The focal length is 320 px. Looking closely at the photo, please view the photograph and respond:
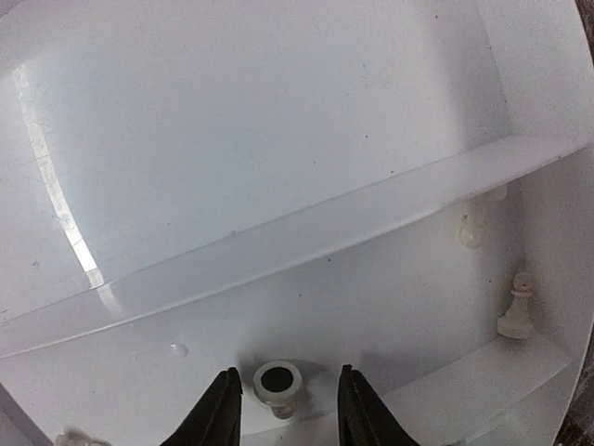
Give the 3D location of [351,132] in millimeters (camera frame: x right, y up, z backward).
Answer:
(17, 24, -81)

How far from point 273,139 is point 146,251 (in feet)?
0.156

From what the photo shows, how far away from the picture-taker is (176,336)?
0.093 metres

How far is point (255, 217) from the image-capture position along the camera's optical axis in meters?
0.085

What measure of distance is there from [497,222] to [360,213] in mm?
58

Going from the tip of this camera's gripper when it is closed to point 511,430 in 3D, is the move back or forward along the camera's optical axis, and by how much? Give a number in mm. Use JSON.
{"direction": "forward", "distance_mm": 25}

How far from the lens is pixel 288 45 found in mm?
74

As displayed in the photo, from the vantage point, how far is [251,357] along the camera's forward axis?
97 millimetres

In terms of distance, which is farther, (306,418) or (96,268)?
(306,418)

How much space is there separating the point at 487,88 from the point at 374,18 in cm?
4.2

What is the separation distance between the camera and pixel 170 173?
0.263ft

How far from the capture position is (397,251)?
0.092 meters

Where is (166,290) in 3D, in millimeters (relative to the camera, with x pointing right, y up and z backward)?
(-30, -16, -73)

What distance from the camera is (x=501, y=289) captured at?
100 millimetres

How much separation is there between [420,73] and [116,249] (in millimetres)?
101

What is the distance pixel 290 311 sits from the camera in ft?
0.307

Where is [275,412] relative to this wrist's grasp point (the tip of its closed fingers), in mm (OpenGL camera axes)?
(-5, -12, -1)

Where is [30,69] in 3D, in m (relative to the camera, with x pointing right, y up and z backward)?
(-0.079, 0.047, -0.067)

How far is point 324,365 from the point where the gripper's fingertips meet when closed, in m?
0.014

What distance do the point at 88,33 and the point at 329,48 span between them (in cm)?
6.8

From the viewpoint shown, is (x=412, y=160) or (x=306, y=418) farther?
(x=306, y=418)

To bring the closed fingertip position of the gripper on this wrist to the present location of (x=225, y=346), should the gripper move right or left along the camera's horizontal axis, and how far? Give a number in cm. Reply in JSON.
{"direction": "left", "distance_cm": 2.1}

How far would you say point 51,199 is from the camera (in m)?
0.078

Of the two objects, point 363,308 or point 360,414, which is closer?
point 360,414
